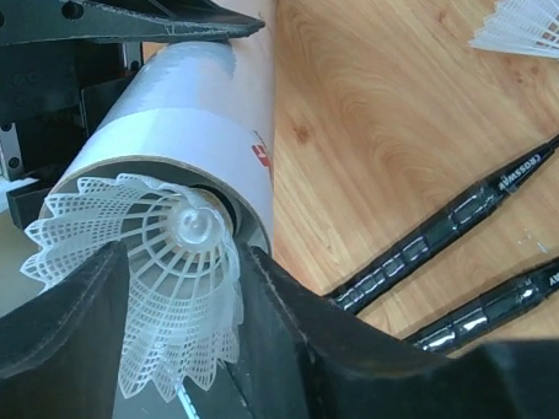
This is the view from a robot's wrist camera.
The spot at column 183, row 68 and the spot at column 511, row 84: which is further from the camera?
the spot at column 511, row 84
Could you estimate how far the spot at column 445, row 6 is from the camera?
42.7 centimeters
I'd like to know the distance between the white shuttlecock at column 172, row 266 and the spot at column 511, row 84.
34.2 centimeters
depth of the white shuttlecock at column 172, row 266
15.2 centimeters
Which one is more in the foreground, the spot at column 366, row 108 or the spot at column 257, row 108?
the spot at column 257, row 108
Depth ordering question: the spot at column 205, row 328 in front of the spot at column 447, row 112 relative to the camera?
yes
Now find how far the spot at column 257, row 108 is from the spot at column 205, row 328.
7.7 centimeters
